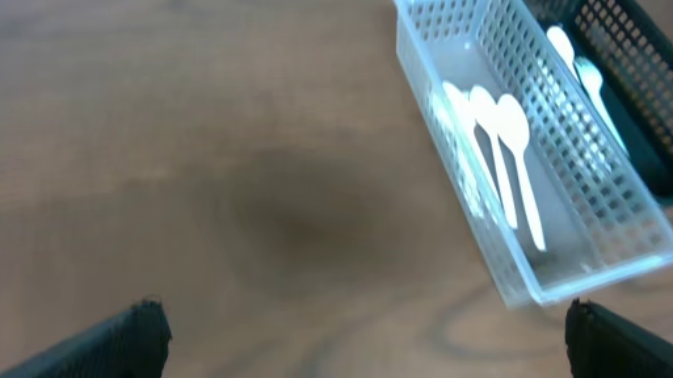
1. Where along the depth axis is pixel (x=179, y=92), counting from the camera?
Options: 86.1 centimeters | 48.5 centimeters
48.5 centimeters
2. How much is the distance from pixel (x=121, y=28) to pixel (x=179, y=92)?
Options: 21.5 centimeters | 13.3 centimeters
13.3 centimeters
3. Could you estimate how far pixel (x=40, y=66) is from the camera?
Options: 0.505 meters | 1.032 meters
0.505 meters
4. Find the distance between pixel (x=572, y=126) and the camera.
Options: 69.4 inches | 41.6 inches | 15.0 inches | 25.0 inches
15.0 inches
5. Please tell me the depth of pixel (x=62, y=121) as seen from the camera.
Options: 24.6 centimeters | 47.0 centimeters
47.0 centimeters
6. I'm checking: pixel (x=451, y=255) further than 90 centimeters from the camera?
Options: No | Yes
No
